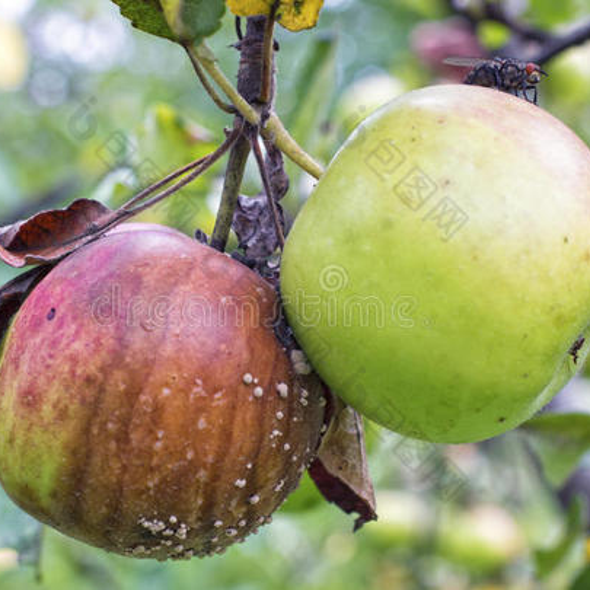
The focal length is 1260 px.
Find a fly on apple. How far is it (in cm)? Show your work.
Pixel: (501, 75)
Opposite edges: (445, 61), (538, 82)
Apparent size = √((538 - 445)² + (82 - 61)²) = 95 px
True size ≈ 1.7 cm
Depth = focal length × true size / apparent size = 1260 × 1.7 / 95 = 22.5 cm
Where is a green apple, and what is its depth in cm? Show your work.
Pixel: (453, 262)
Opposite edges: (369, 417), (538, 108)
Apparent size = √((538 - 369)² + (417 - 108)²) = 352 px
True size ≈ 5.7 cm
Depth = focal length × true size / apparent size = 1260 × 5.7 / 352 = 20.4 cm
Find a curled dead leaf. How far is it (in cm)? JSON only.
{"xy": [3, 239], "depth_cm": 22.5}
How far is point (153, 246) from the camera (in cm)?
21.9
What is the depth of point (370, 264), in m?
0.203
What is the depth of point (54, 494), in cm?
21.0
